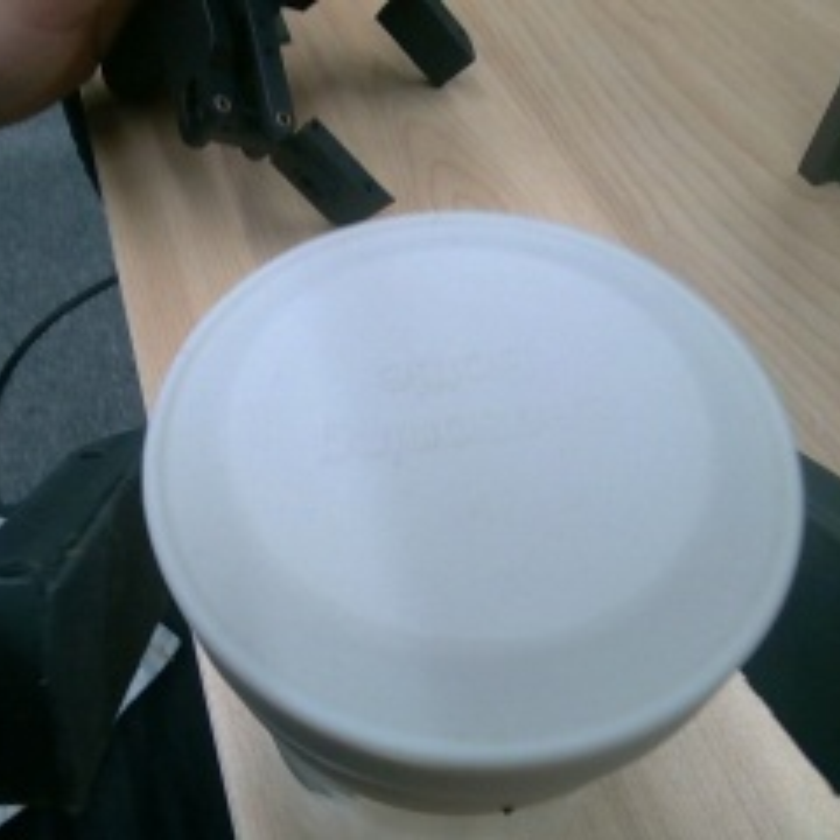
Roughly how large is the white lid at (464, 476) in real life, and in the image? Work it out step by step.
Physical size ~ 6.1 cm
Opposite edges: (327, 237), (626, 760)
Size in pixels = sqrt((626 - 327)**2 + (760 - 237)**2) = 602 px
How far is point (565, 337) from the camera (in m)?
0.079
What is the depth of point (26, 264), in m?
1.074
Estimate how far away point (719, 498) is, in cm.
6.8
